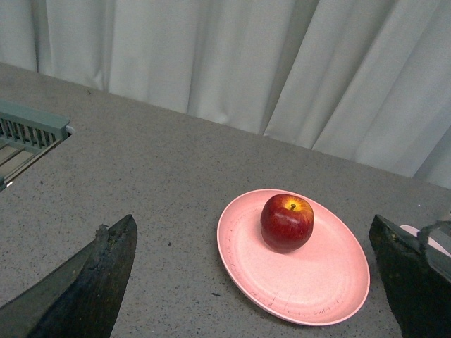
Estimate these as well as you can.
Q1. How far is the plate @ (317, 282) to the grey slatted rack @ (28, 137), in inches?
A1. Around 24.4 inches

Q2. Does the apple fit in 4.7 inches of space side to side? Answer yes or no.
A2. Yes

